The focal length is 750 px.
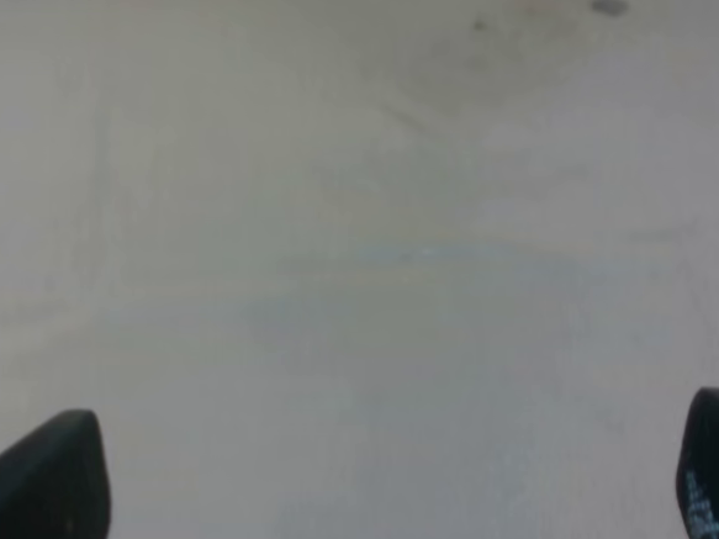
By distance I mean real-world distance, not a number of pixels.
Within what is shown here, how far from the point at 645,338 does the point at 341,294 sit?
164mm

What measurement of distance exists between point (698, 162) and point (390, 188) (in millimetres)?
191

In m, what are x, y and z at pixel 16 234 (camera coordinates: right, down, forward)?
(-0.196, -0.020, 0.433)

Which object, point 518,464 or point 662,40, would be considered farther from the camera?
point 662,40

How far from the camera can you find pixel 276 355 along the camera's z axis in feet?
1.284

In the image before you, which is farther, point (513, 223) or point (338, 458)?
point (513, 223)

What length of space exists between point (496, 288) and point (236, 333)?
14.5cm

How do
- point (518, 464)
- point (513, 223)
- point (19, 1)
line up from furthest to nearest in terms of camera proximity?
1. point (19, 1)
2. point (513, 223)
3. point (518, 464)

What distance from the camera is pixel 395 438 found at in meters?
0.365

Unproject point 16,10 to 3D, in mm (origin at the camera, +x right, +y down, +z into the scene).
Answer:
(-241, -182, 532)

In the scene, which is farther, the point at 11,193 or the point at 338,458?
the point at 11,193

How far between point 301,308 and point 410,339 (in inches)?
2.43

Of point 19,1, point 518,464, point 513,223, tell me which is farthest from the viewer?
point 19,1

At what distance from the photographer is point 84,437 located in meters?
0.118

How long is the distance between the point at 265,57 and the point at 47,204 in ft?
0.566

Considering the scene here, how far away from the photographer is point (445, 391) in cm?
38.0

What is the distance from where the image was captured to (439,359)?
1.284 feet

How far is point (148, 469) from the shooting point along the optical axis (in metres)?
0.354

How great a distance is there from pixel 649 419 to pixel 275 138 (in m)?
0.270

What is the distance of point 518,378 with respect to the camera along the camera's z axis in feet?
1.264

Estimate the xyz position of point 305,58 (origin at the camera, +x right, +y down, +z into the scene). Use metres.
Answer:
(-0.037, -0.143, 0.509)

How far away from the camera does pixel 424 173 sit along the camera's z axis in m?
0.458

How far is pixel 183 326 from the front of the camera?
40.1 cm
